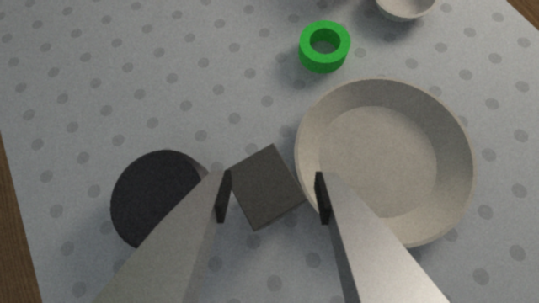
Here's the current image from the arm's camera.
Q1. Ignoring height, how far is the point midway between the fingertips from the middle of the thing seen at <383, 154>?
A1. 4.1 inches

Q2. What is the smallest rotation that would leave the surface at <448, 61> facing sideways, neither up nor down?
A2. 90 degrees

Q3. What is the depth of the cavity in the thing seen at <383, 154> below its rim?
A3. 0.6 inches

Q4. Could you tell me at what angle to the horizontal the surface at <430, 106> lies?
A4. 39 degrees

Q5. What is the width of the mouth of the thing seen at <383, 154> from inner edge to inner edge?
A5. 6.0 inches

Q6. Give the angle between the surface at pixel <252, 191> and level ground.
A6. 0 degrees

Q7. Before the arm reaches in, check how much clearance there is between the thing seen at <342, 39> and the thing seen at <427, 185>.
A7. 1.0 inches

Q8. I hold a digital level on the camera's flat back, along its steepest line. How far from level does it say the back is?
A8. 16 degrees

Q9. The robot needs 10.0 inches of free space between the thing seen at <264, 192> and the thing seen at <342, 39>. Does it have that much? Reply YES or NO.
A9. NO

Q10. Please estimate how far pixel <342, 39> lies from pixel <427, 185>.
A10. 6.5 inches

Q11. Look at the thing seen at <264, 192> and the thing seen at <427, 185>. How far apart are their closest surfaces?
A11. 0.4 inches

